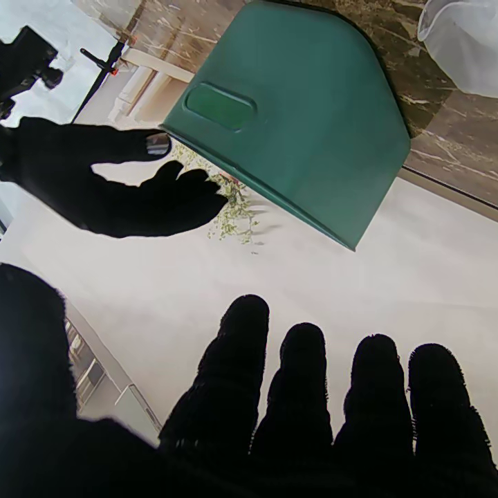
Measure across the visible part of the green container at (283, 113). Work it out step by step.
Real span: about 14.8 cm
Opposite edges: (256, 190), (358, 31)
Span in pixels = sqrt((358 - 256)^2 + (190 - 31)^2) = 189 px
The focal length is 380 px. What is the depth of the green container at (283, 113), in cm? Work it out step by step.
Distance = focal length * real span / span in pixels = 380 * 14.8 / 189 = 29.8 cm
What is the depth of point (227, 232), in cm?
76.9
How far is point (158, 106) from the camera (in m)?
0.975
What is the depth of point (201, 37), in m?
0.507
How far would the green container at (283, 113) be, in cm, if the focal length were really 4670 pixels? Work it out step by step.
Distance = focal length * real span / span in pixels = 4670 * 14.8 / 189 = 365.7 cm
